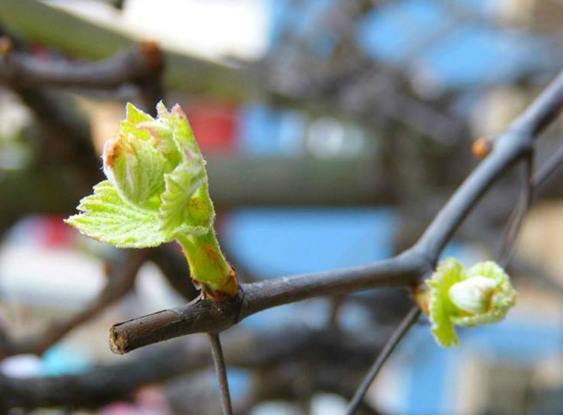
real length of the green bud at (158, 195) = 2.9 cm
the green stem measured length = 1.1 cm
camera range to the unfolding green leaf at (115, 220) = 18.9 cm
